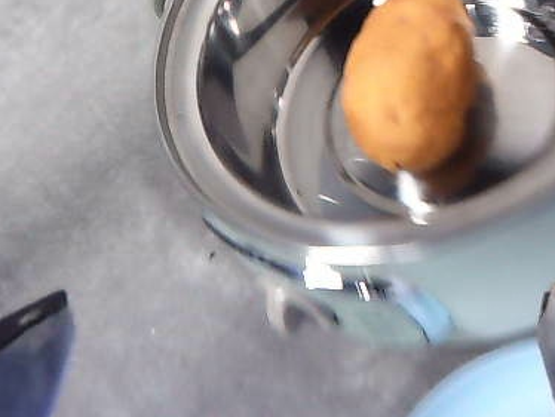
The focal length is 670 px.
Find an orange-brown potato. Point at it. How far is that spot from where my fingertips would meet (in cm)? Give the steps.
Where the fingertips would meet: at (308, 309), depth ≈ 13.4 cm
Orange-brown potato: at (410, 77), depth ≈ 30.5 cm
Forward = object depth - fingertip depth = 30.5 - 13.4 = 17.1 cm
Right of the fingertips ≈ 4.6 cm
Down from the fingertips ≈ -7.3 cm
Straight-line distance = √(forward² + right² + down²) = √(17.1² + 4.6² + (-7.3)²) = 19.2 cm
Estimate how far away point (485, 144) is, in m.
0.362
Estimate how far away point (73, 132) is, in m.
0.542
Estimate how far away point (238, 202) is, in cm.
27.9
